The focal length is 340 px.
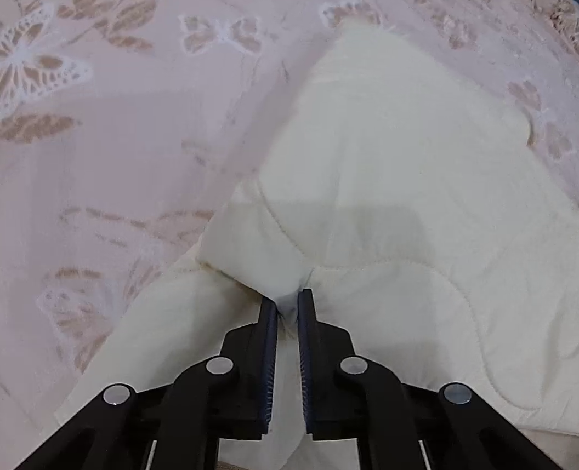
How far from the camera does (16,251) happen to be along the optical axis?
0.407 ft

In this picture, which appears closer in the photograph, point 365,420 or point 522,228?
point 365,420

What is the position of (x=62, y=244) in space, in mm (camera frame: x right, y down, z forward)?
(-108, 6, 135)

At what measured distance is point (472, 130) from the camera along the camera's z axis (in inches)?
7.97

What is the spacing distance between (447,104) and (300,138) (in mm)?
119

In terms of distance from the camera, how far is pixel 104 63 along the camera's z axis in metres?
0.172

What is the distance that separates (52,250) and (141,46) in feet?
0.474

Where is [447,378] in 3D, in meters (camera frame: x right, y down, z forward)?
(0.077, 0.072, 0.143)

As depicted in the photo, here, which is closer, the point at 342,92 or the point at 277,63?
the point at 342,92

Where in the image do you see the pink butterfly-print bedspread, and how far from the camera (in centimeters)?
(40,131), 14.5 centimeters

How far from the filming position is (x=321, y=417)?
6.5 cm

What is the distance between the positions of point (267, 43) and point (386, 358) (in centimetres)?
22.0

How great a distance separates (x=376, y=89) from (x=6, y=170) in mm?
219

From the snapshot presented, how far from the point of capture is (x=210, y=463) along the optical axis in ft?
0.175

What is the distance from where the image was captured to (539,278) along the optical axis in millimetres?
188

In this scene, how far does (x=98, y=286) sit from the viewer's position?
135 mm

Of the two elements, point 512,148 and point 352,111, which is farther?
point 512,148

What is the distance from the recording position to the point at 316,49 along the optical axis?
235mm

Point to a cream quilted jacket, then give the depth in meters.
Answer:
(424,197), 0.174 meters
